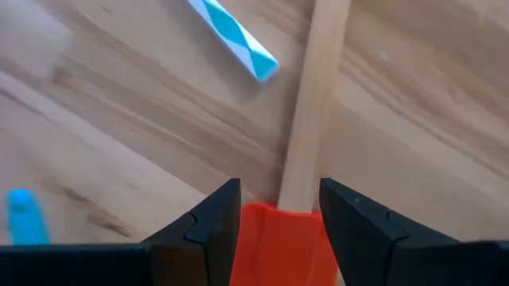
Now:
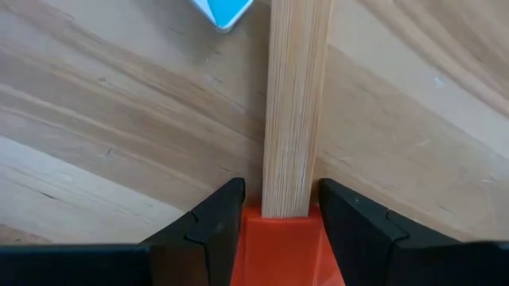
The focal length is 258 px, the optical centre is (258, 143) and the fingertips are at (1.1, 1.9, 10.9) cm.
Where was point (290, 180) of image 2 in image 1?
[301, 183]
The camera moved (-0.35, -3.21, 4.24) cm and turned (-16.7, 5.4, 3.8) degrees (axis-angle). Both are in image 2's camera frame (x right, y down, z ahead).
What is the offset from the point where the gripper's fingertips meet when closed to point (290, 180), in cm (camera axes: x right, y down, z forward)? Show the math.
Match in image 1: (301, 183)
Lens distortion: small
Without the rotation = (301, 183) rotated by (16.7, -5.4, -3.8) degrees = (276, 105)
Disparity in y = 105 - 180 = -75 px
Pixels from centre = 105 - 143 = -38 px
Depth = (focal length · move down - pixels from centre · move ahead) / disparity = (258 · (-3.21) - (-38) · 4.24) / (-75) = (-828.18 - (-161.12)) / (-75) = -667.06 / (-75) = 8.9 cm
Right of the camera = (x - centre x) · depth / focal length = (290 - 258) · 8.9 / 258 = 1.1 cm
Down from the camera = (y - centre y) · depth / focal length = (180 - 143) · 8.9 / 258 = 1.3 cm
From the fingertips = (right, down, depth) - fingertips = (1.1, 1.3, 8.9) - (1.1, 1.9, 10.9) = (0.0, -0.6, -2.0) cm
If I closed now, would that point be between the fingertips? maybe
